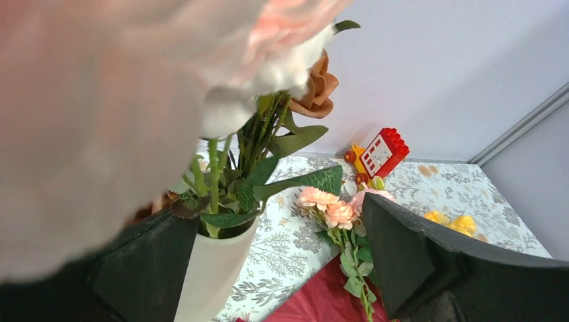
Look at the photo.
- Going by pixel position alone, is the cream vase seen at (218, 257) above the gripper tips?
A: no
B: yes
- A
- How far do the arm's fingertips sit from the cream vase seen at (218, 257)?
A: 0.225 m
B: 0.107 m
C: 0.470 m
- B
